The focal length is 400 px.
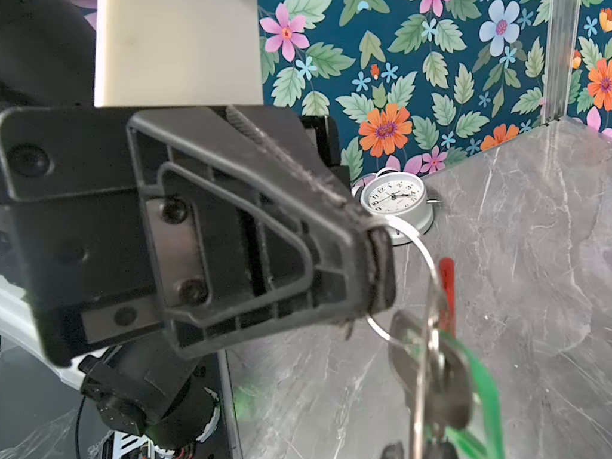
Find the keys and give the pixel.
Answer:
(436,381)

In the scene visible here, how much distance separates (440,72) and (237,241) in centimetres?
68.3

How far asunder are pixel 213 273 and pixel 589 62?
82.3 centimetres

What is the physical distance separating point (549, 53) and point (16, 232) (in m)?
0.867

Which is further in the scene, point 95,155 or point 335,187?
point 95,155

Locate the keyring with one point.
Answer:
(417, 240)

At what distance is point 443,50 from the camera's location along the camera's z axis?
673 mm

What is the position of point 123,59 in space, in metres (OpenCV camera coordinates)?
(-0.048, -0.045, 0.132)

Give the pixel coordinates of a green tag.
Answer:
(487, 416)

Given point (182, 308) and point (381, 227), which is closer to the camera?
point (381, 227)

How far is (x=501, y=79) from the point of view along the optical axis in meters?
0.725

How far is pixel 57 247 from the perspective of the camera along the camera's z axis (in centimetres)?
12.7

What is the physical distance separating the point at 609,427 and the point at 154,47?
1.444 ft

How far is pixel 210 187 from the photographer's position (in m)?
0.104

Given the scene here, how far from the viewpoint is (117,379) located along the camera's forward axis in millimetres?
373

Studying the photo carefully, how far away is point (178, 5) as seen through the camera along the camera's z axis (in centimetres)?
13.1

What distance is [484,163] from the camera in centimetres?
68.2

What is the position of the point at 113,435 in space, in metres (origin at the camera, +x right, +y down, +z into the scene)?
(-0.199, 0.212, 0.510)

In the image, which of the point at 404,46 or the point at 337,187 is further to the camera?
the point at 404,46

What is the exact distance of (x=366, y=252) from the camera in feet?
0.236
